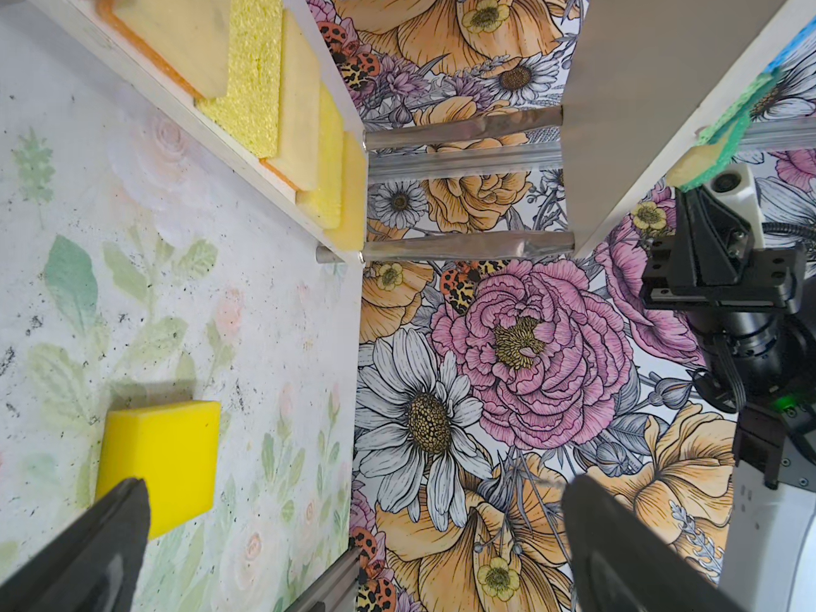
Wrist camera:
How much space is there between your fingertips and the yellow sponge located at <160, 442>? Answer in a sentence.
Distance is 21.9 centimeters.

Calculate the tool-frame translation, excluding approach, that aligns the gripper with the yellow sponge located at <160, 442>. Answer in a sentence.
Move the gripper 12.5 centimeters to the left and 12.6 centimeters down.

